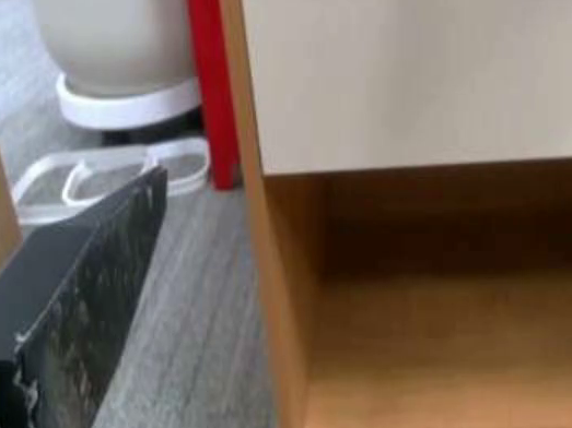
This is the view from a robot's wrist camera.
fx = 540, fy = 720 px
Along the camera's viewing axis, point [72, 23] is 93 cm out.
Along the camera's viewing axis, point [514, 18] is 27 cm out.
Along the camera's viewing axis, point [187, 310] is 71 cm out.
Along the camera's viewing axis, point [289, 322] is 42 cm out.
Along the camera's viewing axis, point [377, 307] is 57 cm out.
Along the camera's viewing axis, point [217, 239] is 81 cm out.
